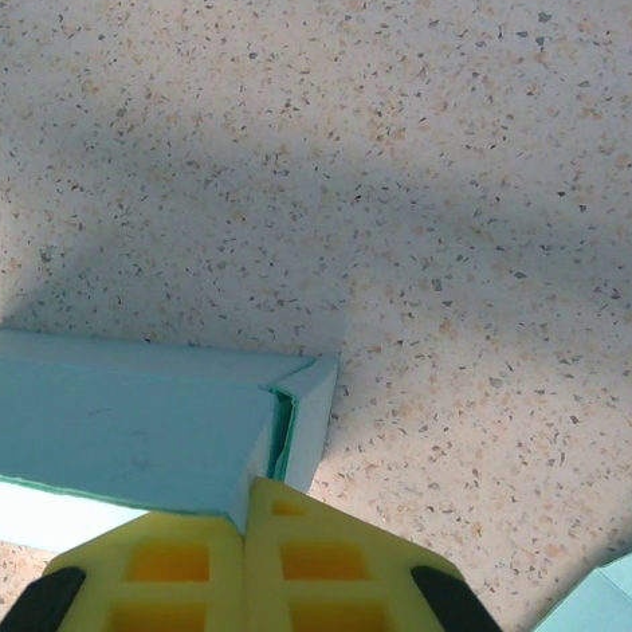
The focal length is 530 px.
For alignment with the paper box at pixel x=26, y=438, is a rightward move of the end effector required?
no
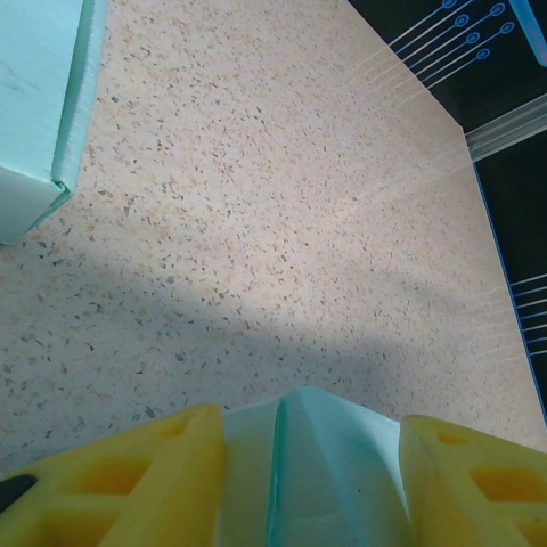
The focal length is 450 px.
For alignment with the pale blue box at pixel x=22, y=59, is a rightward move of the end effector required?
no
